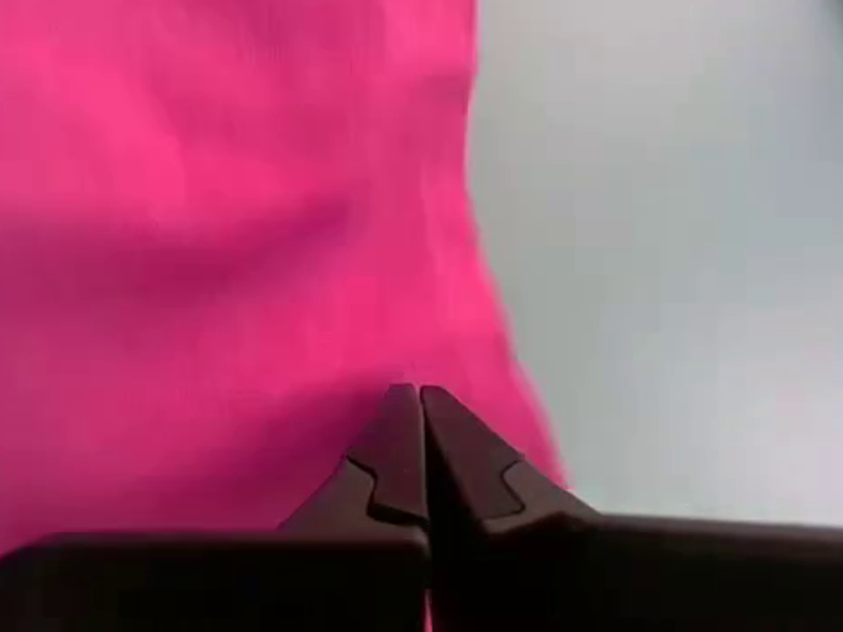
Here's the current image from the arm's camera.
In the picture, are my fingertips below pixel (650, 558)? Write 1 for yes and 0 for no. 0
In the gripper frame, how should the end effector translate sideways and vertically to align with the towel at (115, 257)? left by 0.054 m and up by 0.028 m
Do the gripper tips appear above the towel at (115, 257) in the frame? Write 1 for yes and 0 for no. 0
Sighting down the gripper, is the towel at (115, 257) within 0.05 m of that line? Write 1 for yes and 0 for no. 0
